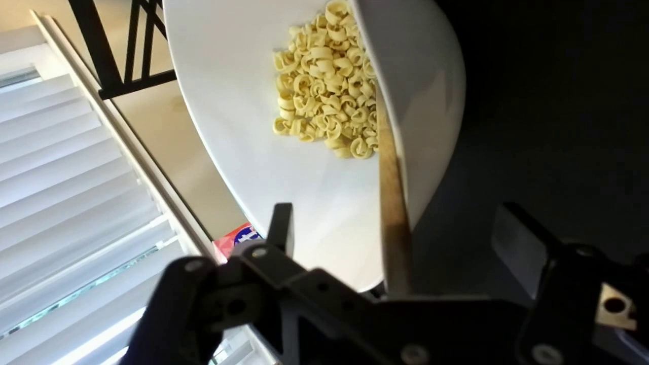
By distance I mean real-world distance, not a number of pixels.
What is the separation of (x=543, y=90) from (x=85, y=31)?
3.613 ft

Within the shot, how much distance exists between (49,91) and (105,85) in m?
0.45

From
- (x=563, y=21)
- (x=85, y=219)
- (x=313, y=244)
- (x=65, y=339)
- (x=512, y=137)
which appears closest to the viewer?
(x=563, y=21)

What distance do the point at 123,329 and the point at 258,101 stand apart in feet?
2.76

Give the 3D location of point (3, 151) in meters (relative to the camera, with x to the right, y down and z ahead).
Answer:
(-1.000, -0.099, 1.153)

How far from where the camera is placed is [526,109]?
0.28m

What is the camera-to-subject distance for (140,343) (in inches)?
3.14

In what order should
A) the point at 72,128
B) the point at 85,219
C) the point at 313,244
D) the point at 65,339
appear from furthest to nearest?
the point at 72,128 > the point at 85,219 > the point at 65,339 > the point at 313,244

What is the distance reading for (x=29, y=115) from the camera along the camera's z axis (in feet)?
4.05

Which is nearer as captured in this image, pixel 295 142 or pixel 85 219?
pixel 295 142

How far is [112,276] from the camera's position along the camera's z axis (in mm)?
1024

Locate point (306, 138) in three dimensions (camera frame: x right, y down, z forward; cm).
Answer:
(-2.3, -4.9, 41.1)

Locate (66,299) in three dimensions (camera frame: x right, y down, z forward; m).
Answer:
(-0.686, 0.306, 0.979)

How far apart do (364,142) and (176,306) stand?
0.33 meters

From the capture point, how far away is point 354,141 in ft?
1.31

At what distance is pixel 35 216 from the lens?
3.512ft

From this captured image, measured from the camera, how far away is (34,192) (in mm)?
1106

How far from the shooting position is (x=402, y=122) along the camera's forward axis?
170 millimetres

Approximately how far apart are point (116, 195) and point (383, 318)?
1258mm

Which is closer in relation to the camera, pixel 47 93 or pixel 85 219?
pixel 85 219

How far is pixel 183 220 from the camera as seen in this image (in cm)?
109.1

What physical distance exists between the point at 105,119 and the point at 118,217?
0.36 metres

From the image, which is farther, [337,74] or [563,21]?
[337,74]
